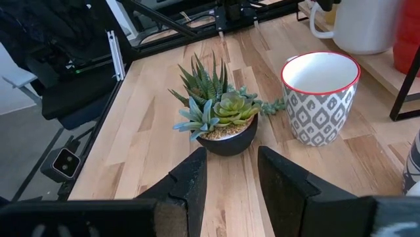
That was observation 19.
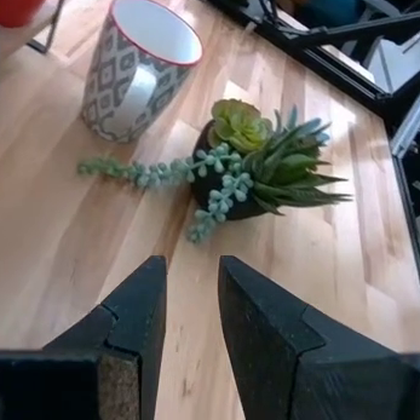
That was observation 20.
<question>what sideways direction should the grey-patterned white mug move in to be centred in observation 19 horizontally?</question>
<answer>left</answer>
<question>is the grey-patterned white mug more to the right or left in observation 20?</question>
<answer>left</answer>
